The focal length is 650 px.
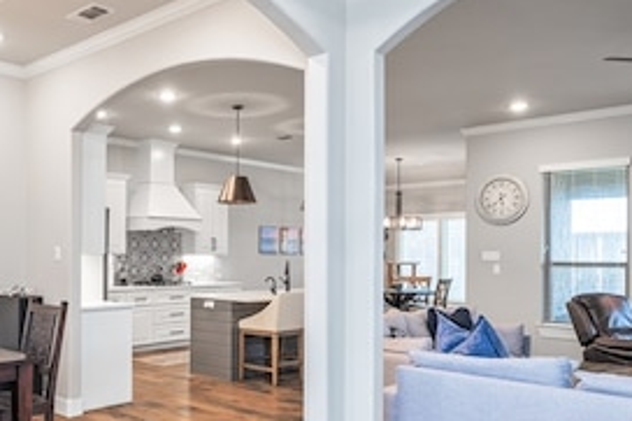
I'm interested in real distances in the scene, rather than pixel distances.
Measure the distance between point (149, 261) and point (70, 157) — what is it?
14.9 ft

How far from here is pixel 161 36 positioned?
4472mm

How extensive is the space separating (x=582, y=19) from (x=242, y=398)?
12.9 feet

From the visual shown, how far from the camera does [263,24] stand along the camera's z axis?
3.95 metres

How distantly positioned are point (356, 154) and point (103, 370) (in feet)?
10.1

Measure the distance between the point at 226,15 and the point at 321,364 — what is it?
2237 millimetres

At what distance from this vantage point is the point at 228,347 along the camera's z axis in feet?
21.9

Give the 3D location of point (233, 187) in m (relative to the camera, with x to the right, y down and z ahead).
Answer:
(-1.00, -0.26, 7.58)

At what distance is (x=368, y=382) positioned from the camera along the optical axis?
10.9ft

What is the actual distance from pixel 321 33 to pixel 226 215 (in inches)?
280

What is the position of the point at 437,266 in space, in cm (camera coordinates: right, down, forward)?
(234, 117, 1408)

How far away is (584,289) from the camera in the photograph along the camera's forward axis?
8140 mm

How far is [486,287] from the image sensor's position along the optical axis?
865 cm

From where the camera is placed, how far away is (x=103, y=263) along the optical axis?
720 cm

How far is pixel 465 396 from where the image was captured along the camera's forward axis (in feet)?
11.6

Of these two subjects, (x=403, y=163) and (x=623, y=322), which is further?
(x=403, y=163)

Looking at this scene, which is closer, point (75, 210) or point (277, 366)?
point (75, 210)

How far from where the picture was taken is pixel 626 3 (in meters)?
4.82

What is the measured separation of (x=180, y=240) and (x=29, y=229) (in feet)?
14.9

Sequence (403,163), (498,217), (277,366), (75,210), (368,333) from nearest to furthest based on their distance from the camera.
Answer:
(368,333) < (75,210) < (277,366) < (498,217) < (403,163)

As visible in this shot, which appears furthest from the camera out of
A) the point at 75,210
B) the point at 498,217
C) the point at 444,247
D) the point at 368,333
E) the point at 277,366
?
the point at 444,247

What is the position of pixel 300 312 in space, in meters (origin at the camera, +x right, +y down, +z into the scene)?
(-0.20, 1.06, 6.76)

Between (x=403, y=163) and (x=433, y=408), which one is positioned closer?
(x=433, y=408)
